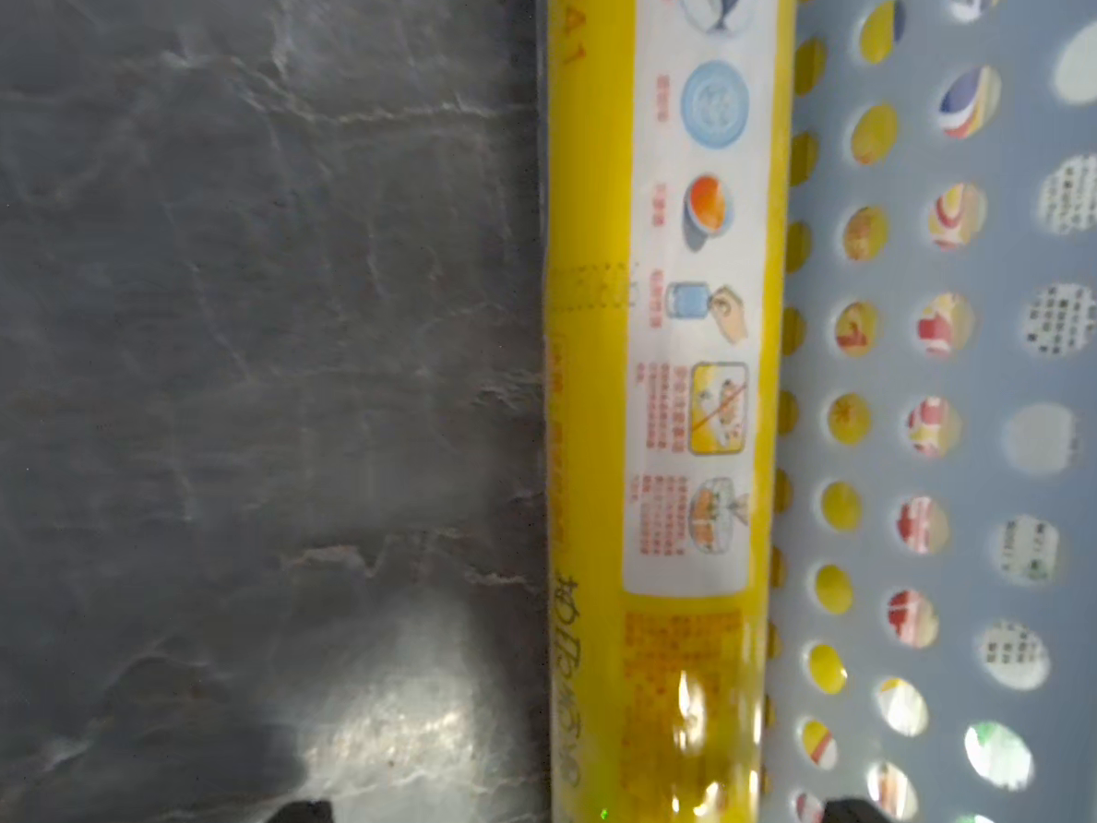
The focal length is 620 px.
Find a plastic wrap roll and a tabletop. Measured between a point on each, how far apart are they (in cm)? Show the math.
Plastic wrap roll: at (659, 606), depth ≈ 9.5 cm
Tabletop: at (54, 414), depth ≈ 8.1 cm
Offset across the image ≈ 8.5 cm
Depth offset = 9.5 - 8.1 = 1.4 cm
Straight-line distance = √(offset across the image² + depth offset²) = √(8.5² + 1.4²) = 8.6 cm
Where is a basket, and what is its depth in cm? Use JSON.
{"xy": [991, 376], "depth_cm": 8.8}
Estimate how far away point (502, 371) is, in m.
0.115
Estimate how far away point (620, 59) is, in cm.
8.3
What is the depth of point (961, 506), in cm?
9.3
